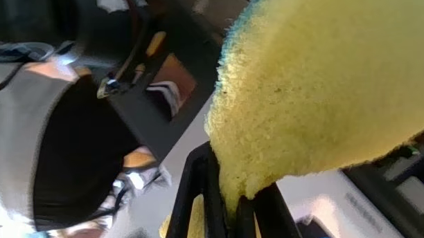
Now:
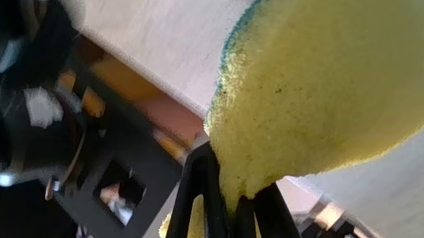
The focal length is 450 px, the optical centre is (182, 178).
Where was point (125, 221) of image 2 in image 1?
[172, 115]
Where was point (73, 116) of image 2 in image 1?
[136, 10]
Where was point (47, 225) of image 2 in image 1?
[89, 167]
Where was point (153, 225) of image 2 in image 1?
[198, 118]
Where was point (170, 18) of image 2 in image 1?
out of view
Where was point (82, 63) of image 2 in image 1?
out of view
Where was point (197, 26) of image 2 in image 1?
out of view
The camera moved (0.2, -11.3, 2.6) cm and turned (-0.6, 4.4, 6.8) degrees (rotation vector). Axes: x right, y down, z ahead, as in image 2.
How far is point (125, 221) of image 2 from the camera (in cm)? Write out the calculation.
Same point in image 1: (172, 115)
Lens distortion: small
With the camera's turn undone = (172, 115) rotated by (0.6, -4.4, -6.8) degrees = (130, 114)
Disparity in y = 114 − 221 = -107 px
Pixels from centre = 114 − 178 = -64 px
Depth = (focal length × move down − pixels from centre × move ahead) / disparity = (450 × (-11.3) − (-64) × 2.6) / (-107) = (-5085 − (-166.4)) / (-107) = -4918.6 / (-107) = 46.0 cm
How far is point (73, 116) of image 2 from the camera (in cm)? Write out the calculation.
Same point in image 1: (136, 10)
Lens distortion: small
With the camera's turn undone = (136, 10) rotated by (0.6, -4.4, -6.8) degrees = (80, 11)
Disparity in y = 11 − 116 = -105 px
Pixels from centre = 11 − 178 = -167 px
Depth = (focal length × move down − pixels from centre × move ahead) / disparity = (450 × (-11.3) − (-167) × 2.6) / (-105) = (-5085 − (-434.2)) / (-105) = -4650.8 / (-105) = 44.3 cm
